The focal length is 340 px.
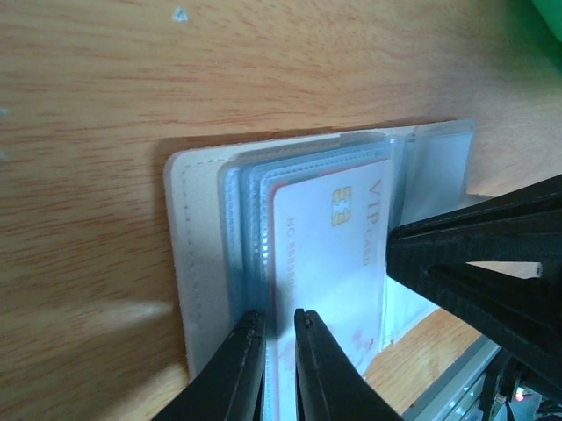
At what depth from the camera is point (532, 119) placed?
0.796 feet

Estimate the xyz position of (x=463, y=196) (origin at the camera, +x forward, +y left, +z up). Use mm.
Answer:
(179, -97, 6)

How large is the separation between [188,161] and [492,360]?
36.5 cm

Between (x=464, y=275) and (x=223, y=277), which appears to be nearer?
(x=223, y=277)

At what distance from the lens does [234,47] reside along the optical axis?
0.082 metres

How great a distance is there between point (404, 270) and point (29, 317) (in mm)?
115

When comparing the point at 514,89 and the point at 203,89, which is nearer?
the point at 203,89

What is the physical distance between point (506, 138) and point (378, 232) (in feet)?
0.510

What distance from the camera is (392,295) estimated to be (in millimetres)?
149

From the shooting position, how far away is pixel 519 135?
9.15 inches

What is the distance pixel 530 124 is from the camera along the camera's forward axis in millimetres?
242

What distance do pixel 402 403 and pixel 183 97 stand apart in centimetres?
21.7

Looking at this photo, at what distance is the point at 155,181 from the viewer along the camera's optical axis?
0.077m

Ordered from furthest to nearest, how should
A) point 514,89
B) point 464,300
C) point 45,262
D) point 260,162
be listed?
point 514,89
point 464,300
point 260,162
point 45,262

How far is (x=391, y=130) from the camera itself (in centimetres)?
12.7

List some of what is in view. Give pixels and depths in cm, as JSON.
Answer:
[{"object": "white VIP card", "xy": [329, 254], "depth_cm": 10.5}]

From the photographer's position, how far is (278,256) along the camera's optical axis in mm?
91

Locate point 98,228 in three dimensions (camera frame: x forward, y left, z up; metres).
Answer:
(0.071, 0.038, -0.004)
